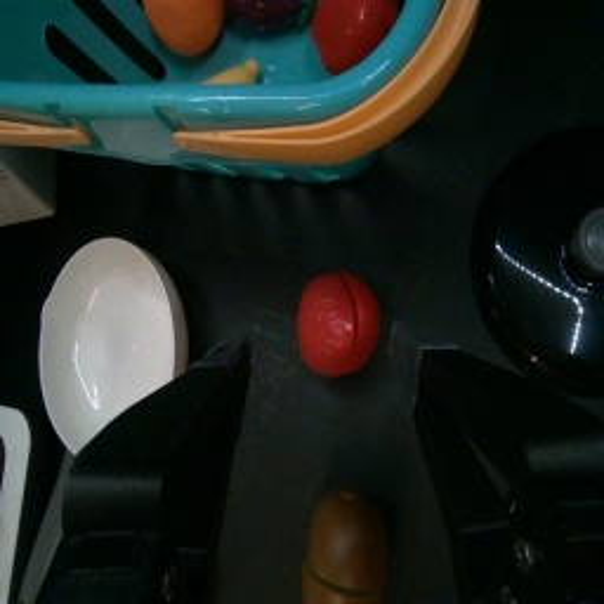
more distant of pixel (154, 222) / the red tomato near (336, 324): pixel (154, 222)
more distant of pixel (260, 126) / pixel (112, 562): pixel (260, 126)
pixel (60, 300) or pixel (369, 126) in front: pixel (369, 126)
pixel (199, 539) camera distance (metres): 0.100
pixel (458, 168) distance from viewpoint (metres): 0.226
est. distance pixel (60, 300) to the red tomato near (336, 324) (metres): 0.214
